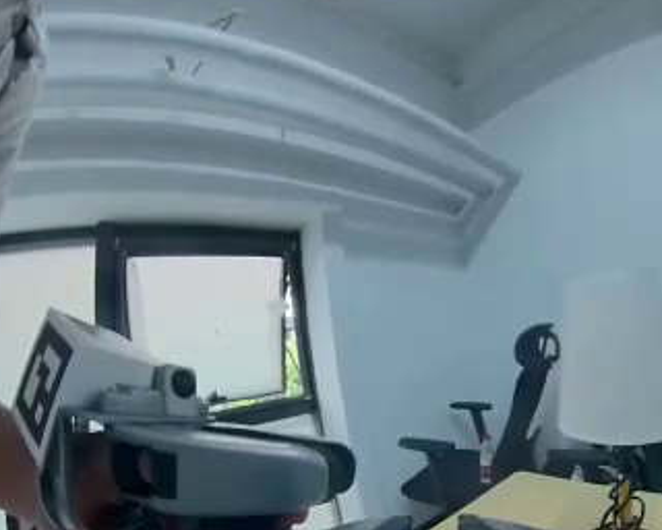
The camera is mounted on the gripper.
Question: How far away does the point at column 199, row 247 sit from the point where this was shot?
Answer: 1.53 m, roughly.

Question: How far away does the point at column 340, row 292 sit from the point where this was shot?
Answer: 1.44 m, roughly.

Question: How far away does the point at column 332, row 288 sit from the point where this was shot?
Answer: 1.43 m, roughly.

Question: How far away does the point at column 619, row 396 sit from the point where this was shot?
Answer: 0.18 m, roughly.

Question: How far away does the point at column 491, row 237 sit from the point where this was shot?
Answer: 1.73 m, roughly.

